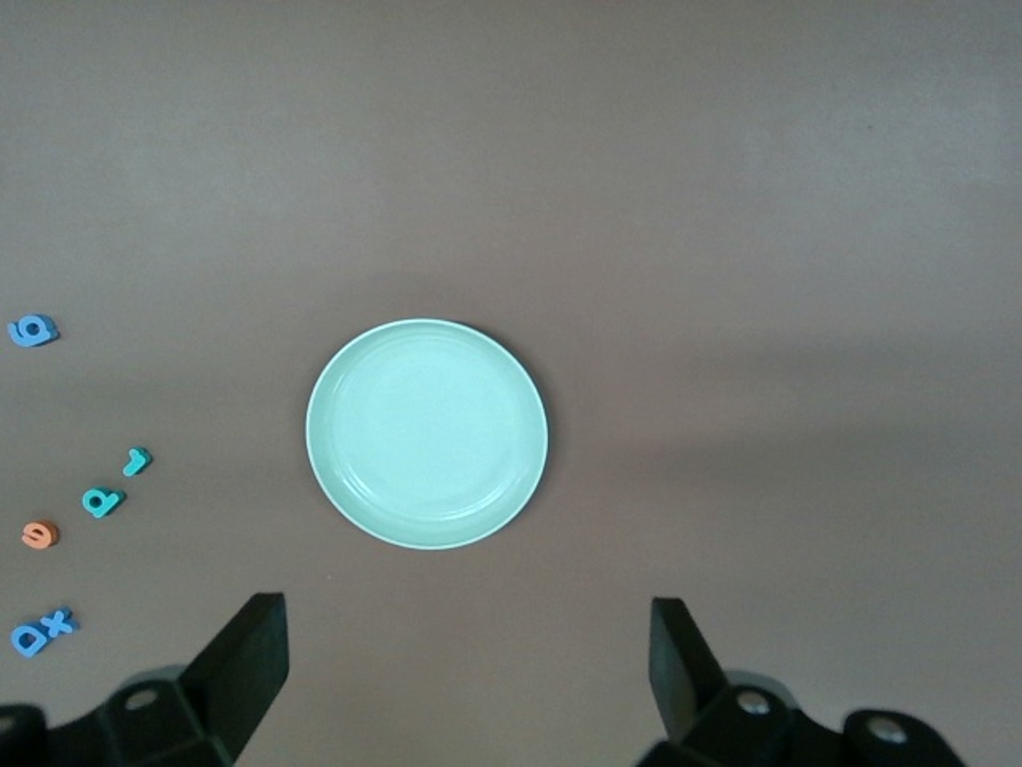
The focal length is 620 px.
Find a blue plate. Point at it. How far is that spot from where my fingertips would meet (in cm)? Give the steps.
Where the fingertips would meet: pixel (474, 611), depth: about 16.4 cm
Blue plate: pixel (427, 419), depth: about 52.6 cm
Ahead = object depth - fingertip depth = 52.6 - 16.4 = 36.2 cm
Right of the fingertips: about -6.4 cm
Down from the fingertips: about -3.1 cm
Straight-line distance = sqrt(ahead^2 + right^2 + down^2) = sqrt(36.2^2 + (-6.4)^2 + (-3.1)^2) = 36.9 cm
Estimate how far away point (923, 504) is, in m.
0.535
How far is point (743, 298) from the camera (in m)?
0.500
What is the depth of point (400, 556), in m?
0.561
